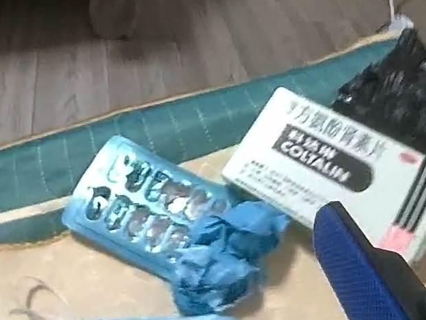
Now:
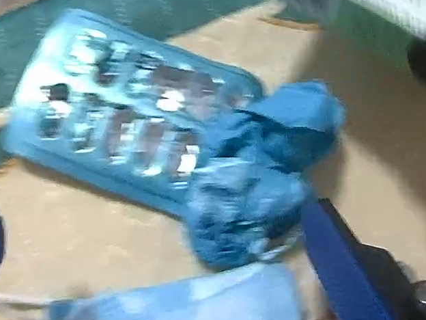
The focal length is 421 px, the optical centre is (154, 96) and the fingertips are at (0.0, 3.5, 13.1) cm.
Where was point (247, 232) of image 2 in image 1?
[208, 293]
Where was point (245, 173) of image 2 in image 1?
[208, 255]
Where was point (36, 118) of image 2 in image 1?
[84, 206]
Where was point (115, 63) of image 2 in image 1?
[140, 176]
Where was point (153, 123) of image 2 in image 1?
[161, 219]
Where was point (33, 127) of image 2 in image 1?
[81, 211]
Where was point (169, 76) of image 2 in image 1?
[176, 188]
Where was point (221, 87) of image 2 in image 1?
[211, 199]
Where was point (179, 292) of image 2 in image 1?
out of view
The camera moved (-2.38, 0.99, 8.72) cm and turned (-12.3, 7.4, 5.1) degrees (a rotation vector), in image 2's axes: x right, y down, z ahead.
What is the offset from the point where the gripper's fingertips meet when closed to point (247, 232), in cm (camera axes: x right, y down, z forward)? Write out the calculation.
In image 1: (208, 293)
Lens distortion: large, but it has little effect on this depth
With the camera's turn undone = (208, 293) rotated by (12.3, -7.4, -5.1) degrees = (163, 187)
Shift in x = 163 - 247 = -84 px
Pixels from centre = 163 - 154 = 9 px
Depth = (focal length * move right - pixels from centre * move ahead) / shift = (421 * (-2.38) - 9 * 8.72) / (-84) = (-1001.98 - 78.48) / (-84) = -1080.46 / (-84) = 12.9 cm
Right of the camera: about 3.0 cm
Down from the camera: about 4.4 cm
Offset = (right, down, depth) - fingertips = (3.0, 4.4, 12.9) - (0.0, 3.5, 13.1) = (3.0, 0.9, -0.2) cm
Between the fingers? maybe
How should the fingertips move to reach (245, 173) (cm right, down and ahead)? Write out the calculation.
In image 1: (208, 255)
Lens distortion: large, but it has little effect on this depth
With the camera's turn undone = (208, 255) rotated by (12.3, -7.4, -5.1) degrees = (161, 154)
Shift in x = 161 - 245 = -84 px
Pixels from centre = 161 - 154 = 7 px
Depth = (focal length * move right - pixels from centre * move ahead) / shift = (421 * (-2.38) - 7 * 8.72) / (-84) = (-1001.98 - 61.04) / (-84) = -1063.02 / (-84) = 12.7 cm
Right of the camera = (x - centre x) * depth / focal length = (245 - 154) * 12.7 / 421 = 2.7 cm
Down from the camera = (y - centre y) * depth / focal length = (173 - 96) * 12.7 / 421 = 2.3 cm
Offset = (right, down, depth) - fingertips = (2.7, 2.3, 12.7) - (0.0, 3.5, 13.1) = (2.7, -1.2, -0.4) cm
Between the fingers? maybe
